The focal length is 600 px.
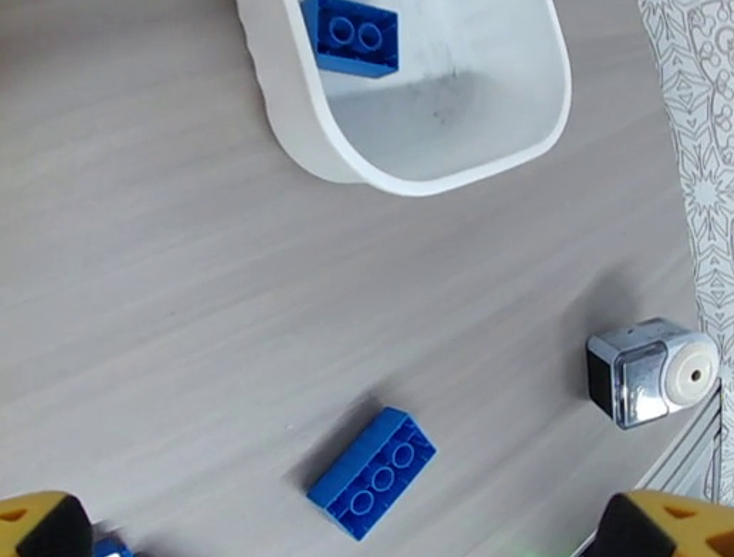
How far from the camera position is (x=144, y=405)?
9.45 inches

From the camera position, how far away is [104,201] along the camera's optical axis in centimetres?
22.7

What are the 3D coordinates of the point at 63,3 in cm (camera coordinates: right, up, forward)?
(-12.8, 11.7, 20.9)

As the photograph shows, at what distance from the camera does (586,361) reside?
42.3 cm

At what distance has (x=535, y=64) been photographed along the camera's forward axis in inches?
11.89

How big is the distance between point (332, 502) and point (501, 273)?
6.74 inches

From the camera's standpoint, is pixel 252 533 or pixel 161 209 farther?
pixel 252 533

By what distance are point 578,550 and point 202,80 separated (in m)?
0.45

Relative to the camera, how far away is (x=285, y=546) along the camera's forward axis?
281 mm

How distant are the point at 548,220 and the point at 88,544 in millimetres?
356

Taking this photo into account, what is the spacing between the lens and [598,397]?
15.95 inches

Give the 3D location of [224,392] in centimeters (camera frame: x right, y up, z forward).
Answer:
(-6.4, -5.2, 26.1)

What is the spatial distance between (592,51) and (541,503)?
1.136 ft

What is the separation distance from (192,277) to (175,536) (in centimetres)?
12.2

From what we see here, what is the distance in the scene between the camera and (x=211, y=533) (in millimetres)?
258

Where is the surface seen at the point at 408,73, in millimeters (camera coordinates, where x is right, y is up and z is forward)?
(24, 111, 312)

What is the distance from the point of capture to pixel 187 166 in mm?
247

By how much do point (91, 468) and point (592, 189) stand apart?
1.234 ft

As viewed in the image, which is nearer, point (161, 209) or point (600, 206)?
point (161, 209)

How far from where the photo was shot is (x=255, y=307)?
0.27 m

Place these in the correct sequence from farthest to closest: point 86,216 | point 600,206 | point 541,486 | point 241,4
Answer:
point 600,206 > point 541,486 > point 241,4 > point 86,216

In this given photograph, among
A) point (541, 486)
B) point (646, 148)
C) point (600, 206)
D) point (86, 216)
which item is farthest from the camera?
point (646, 148)

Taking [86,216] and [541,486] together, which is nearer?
[86,216]
